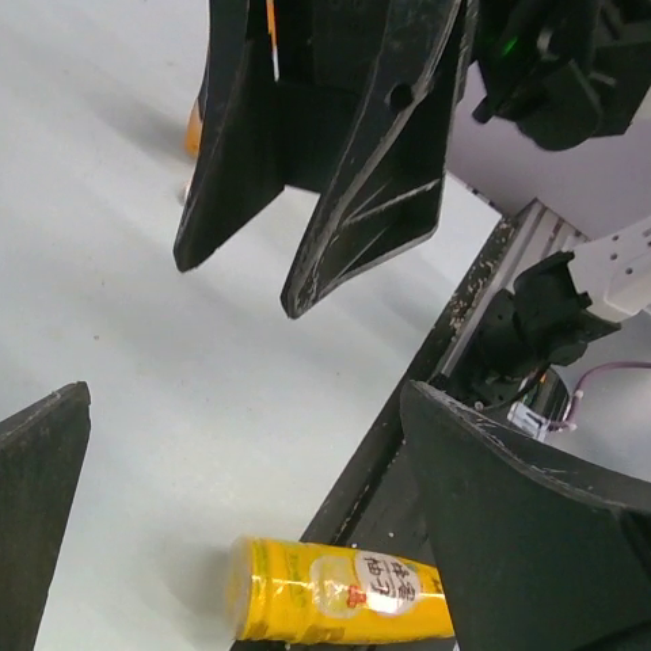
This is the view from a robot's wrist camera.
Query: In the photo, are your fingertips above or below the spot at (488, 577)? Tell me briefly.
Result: In the photo, the fingertips are above the spot at (488, 577).
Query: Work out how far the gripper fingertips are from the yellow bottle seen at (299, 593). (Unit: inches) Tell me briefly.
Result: Estimated at 10.5 in.
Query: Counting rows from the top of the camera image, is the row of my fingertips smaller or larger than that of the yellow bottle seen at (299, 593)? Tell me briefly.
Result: The row number is smaller for the fingertips.
